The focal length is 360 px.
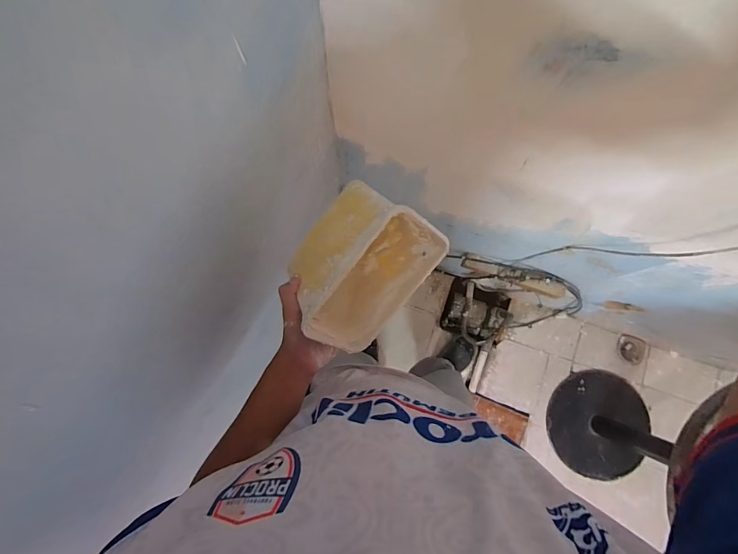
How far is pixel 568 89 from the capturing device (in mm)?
463

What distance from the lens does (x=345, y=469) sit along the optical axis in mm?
277

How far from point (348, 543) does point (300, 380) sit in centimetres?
28.2

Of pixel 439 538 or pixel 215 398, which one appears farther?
pixel 215 398

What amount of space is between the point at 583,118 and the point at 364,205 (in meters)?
0.328

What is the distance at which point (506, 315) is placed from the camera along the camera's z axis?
1.517m

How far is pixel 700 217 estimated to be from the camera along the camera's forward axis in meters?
0.651

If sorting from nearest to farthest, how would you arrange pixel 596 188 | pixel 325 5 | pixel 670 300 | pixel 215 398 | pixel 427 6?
pixel 427 6, pixel 325 5, pixel 215 398, pixel 596 188, pixel 670 300

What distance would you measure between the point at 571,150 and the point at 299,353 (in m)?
0.517

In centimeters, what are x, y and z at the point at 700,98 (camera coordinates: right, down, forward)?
(38.6, -20.8, 43.0)

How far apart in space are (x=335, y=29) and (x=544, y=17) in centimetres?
27.1

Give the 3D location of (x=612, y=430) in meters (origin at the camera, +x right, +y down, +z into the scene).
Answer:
(0.983, 0.619, 1.519)

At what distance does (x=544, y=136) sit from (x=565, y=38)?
0.184 meters

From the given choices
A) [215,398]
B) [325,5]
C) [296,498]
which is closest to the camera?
[296,498]

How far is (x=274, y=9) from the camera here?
0.357 meters

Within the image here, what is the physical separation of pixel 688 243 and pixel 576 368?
1057 millimetres

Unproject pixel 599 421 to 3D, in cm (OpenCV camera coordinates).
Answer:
(96.3, 60.3, 157.1)

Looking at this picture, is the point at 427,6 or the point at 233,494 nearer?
the point at 233,494

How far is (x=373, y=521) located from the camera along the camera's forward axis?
23.5 centimetres

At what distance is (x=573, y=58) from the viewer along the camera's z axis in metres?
0.423

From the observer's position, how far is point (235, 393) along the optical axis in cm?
62.5

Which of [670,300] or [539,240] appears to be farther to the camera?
[670,300]

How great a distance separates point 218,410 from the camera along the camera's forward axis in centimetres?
58.1
